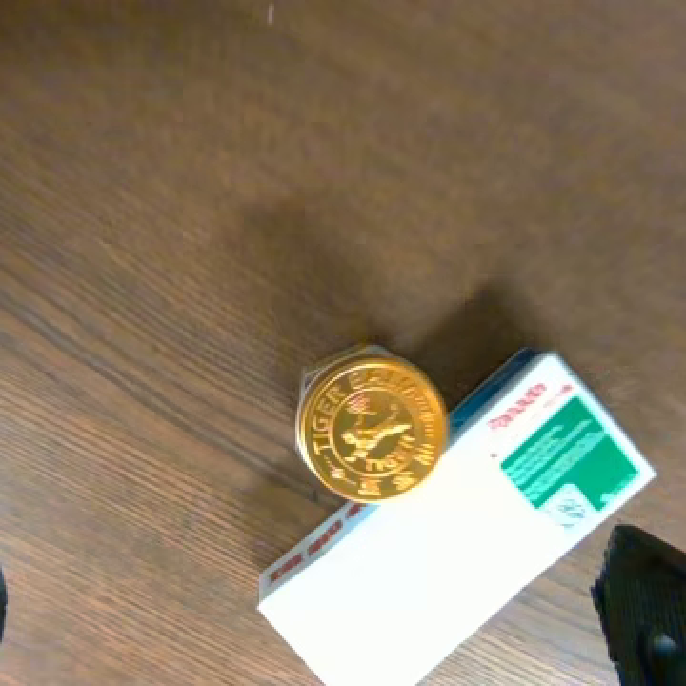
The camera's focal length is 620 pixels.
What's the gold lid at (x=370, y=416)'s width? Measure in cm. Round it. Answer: 4 cm
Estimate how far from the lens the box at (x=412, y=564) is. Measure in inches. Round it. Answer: 7 in
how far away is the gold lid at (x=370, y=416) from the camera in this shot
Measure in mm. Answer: 165 mm
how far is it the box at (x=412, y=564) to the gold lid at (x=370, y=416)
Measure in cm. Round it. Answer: 6 cm
